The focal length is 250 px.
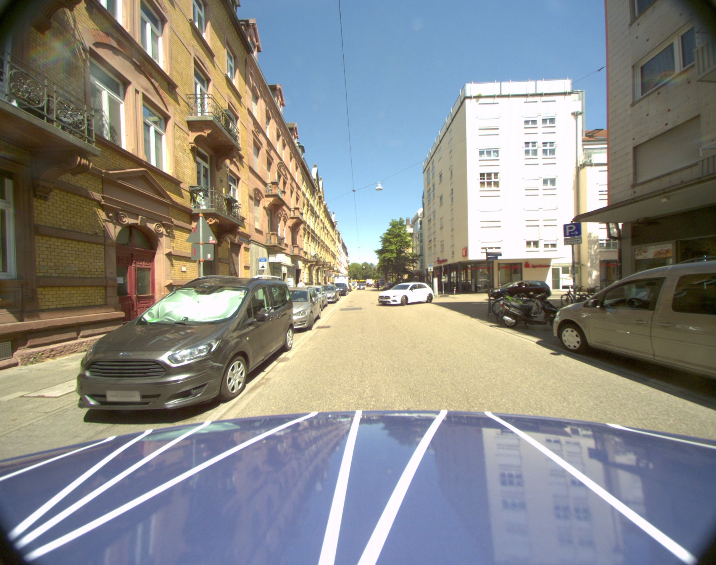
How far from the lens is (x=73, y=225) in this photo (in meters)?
5.83

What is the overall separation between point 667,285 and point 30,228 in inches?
447

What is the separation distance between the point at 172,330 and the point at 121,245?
6.58 m

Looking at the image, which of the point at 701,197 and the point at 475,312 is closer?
the point at 701,197

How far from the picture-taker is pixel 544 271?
24.5 m

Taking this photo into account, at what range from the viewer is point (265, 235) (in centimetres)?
1732

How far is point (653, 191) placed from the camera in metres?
7.97

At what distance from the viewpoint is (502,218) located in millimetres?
22071

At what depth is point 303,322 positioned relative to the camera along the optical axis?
7900mm

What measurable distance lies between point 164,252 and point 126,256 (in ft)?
3.70

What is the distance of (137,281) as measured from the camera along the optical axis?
780 cm

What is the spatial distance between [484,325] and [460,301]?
977 centimetres

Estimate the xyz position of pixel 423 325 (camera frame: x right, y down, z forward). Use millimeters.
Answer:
(2354, 1489, 9184)

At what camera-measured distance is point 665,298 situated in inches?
182

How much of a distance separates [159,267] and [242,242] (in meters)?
6.11

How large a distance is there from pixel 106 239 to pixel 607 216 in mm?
15154

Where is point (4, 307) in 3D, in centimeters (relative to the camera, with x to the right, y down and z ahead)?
(-656, 41, 464)

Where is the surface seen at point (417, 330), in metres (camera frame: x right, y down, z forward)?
(1.96, 1.51, 8.43)

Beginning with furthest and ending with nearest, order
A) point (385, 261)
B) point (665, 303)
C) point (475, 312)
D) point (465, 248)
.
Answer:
point (385, 261), point (465, 248), point (475, 312), point (665, 303)

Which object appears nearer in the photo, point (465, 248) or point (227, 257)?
point (227, 257)

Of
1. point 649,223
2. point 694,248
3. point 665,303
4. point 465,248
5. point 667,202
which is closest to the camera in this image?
point 665,303

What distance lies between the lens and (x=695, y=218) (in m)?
7.27

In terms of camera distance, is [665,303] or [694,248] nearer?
[665,303]
